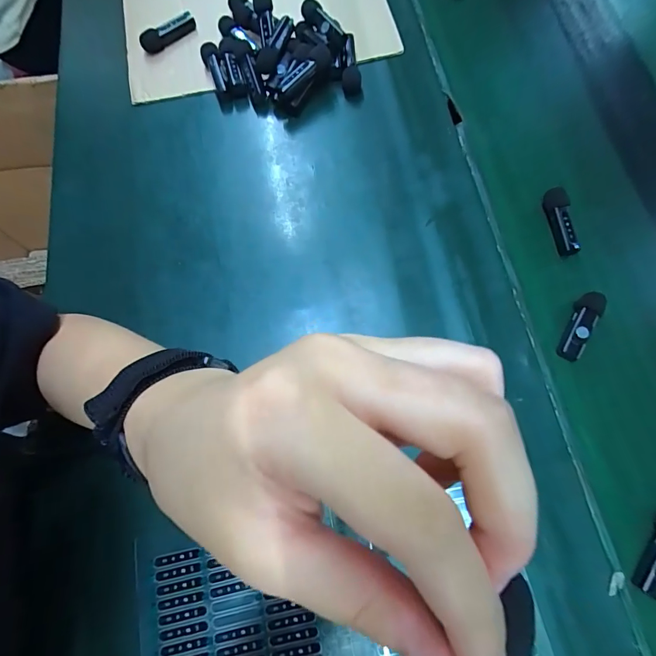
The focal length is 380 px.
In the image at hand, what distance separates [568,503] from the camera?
28.2 centimetres

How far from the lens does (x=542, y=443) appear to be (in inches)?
11.60

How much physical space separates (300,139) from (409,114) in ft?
0.38

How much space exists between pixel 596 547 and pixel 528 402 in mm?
107

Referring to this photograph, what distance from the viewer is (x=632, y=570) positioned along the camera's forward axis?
27.4 centimetres

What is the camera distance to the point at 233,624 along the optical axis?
0.26m

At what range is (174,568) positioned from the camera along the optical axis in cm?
27.2

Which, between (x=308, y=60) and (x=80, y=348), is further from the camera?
(x=308, y=60)

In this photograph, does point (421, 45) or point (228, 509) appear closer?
point (228, 509)

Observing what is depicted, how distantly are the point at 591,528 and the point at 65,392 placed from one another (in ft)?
1.23

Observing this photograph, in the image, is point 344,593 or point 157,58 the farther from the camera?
point 157,58

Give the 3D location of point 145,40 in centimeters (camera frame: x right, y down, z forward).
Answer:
(-19.6, -31.0, 41.2)

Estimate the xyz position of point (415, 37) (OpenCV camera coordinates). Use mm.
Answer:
(97, -324, 427)

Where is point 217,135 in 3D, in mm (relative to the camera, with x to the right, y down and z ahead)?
(-115, -202, 401)

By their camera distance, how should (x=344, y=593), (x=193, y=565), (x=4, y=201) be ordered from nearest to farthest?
1. (x=344, y=593)
2. (x=193, y=565)
3. (x=4, y=201)

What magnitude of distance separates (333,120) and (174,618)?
454 mm

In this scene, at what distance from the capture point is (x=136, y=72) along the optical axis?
1.376ft

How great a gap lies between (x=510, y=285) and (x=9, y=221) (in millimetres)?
927

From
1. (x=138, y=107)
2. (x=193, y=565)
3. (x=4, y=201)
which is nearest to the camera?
(x=193, y=565)

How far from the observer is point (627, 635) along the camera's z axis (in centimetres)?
25.6

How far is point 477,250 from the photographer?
1.152ft

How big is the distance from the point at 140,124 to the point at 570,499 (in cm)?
53.0

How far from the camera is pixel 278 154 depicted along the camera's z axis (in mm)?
382
